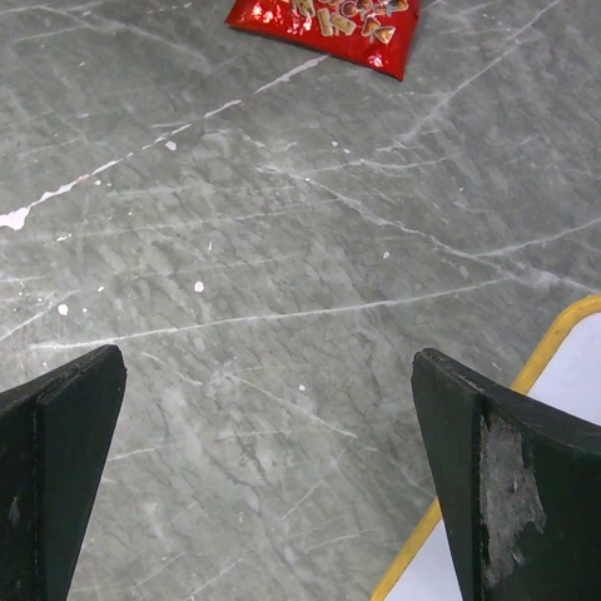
Relative to the jaws, the side-to-side position of the red crinkly snack packet @ <364, 31> is 6.1 centimeters to the right.
Ignoring sideways offset, the red crinkly snack packet @ <364, 31> is ahead of the fingertips along the approach axis by 30.3 centimeters.
